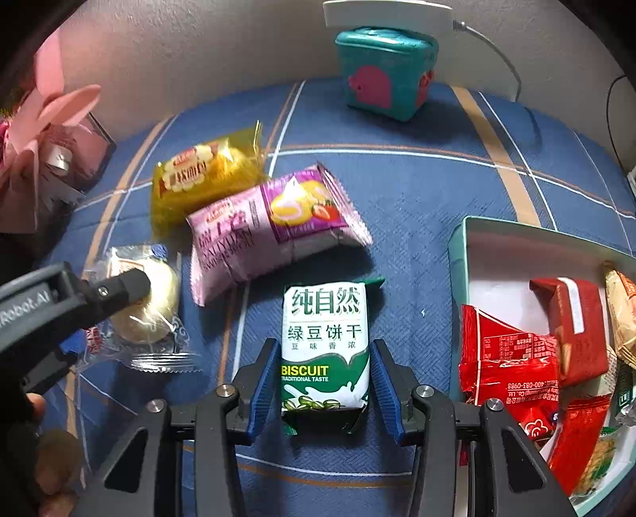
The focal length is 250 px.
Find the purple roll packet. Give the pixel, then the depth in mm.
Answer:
[270, 227], 121 mm

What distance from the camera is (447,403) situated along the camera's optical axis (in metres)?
0.066

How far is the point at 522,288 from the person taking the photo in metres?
0.120

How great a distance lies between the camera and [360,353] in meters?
0.098

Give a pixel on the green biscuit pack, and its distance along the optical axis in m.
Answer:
(324, 346), 0.099 m

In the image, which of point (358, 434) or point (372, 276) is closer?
point (358, 434)

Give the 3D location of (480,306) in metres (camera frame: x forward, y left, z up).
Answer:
(0.122, -0.093, -0.016)

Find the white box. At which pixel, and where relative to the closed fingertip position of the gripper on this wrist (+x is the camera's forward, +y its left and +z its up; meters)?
(457, 254), offset (-0.014, -0.071, 0.050)

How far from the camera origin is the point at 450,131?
0.174 metres

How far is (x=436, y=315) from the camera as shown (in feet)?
0.413

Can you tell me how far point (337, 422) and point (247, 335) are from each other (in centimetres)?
7.1

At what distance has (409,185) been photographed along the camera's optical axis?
6.16 inches

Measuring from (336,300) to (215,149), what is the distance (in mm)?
125

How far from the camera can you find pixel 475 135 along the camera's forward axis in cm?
17.0

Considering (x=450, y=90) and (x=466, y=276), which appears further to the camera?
(x=450, y=90)

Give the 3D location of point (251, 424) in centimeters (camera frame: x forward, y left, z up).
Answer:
(6.4, 2.2, -4.5)

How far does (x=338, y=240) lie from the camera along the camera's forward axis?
0.130m

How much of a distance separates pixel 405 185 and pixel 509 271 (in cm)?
9.4

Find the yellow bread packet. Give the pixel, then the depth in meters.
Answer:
(206, 174), 0.135 meters

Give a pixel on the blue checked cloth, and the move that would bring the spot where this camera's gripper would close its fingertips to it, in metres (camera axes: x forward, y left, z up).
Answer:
[417,191], offset (0.025, -0.065, 0.098)

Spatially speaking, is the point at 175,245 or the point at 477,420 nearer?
the point at 477,420

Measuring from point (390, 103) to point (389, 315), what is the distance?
0.182 meters
